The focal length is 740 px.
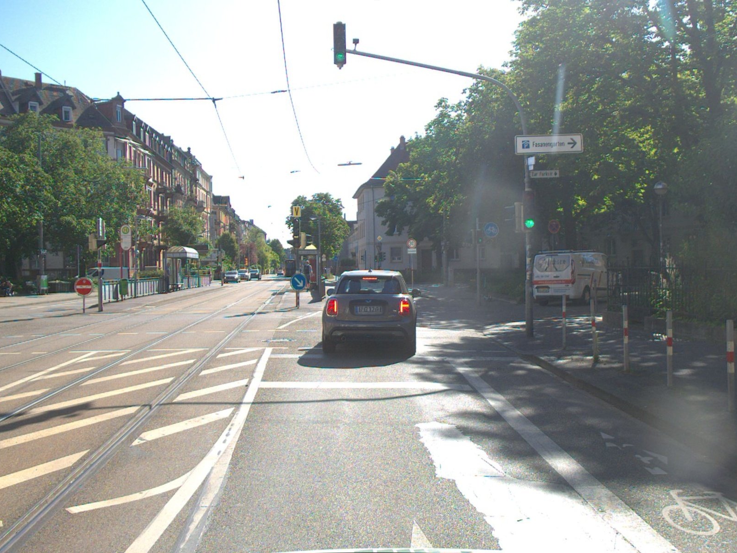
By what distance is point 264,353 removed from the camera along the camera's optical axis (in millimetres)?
13191

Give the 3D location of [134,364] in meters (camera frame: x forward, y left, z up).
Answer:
(11.93, 3.74, -1.34)

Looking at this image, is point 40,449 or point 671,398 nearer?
point 40,449

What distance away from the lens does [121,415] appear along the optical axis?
304 inches

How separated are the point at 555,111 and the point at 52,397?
21.1m

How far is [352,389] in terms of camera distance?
30.8 feet

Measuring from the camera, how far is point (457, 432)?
7103 mm

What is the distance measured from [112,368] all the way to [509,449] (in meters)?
7.16

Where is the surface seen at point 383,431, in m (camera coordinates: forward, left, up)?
(7.12, -0.14, -1.41)

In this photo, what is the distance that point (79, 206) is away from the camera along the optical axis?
5435 cm

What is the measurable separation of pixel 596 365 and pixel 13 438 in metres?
7.84

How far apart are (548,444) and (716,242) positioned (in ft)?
27.1

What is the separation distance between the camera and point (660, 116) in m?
24.7

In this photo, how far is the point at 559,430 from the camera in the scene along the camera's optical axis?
733cm

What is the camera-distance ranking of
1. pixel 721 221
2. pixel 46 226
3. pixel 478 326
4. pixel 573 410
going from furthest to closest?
pixel 46 226 → pixel 478 326 → pixel 721 221 → pixel 573 410

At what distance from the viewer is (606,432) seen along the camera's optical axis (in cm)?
716

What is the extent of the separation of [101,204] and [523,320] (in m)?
44.8

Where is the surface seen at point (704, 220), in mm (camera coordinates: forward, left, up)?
(13481, -6107, 979)

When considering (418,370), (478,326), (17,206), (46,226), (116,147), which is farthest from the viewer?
(116,147)

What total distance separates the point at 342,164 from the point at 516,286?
2074 centimetres

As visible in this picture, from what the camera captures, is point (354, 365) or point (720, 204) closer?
point (354, 365)

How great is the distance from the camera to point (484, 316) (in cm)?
2263
